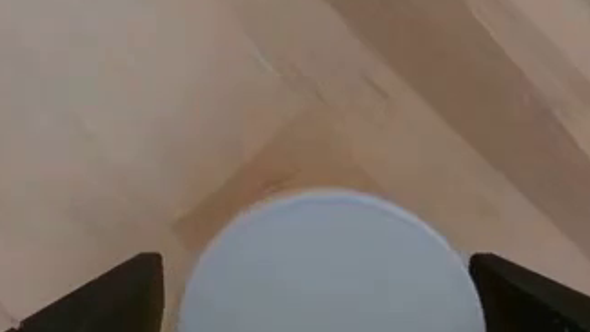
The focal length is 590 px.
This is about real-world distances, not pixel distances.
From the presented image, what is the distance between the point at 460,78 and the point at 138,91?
0.08 meters

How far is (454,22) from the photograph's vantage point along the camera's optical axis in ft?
0.49

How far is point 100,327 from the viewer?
74 mm

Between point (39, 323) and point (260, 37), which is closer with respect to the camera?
point (39, 323)

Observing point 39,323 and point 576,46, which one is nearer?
point 39,323

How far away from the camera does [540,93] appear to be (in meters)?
0.15

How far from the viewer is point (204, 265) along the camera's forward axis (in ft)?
0.28

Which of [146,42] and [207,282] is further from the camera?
[146,42]

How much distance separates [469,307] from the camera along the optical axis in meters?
0.09

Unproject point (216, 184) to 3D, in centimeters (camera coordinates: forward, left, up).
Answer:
(14.8, 2.0, -0.5)

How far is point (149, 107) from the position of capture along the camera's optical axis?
0.479ft

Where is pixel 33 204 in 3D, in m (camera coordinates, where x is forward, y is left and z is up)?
(0.146, 0.066, -0.010)

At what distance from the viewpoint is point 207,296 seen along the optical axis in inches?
3.31

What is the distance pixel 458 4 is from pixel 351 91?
0.03m

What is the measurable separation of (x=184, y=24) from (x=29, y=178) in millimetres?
55

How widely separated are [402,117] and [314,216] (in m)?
0.07

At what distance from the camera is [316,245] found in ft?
0.28

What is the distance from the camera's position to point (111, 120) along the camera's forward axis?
0.15 m

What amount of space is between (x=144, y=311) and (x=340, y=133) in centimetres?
7.5

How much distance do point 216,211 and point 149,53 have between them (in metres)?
0.04

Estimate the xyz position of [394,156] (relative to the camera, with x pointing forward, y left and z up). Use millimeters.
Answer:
(150, -25, 2)
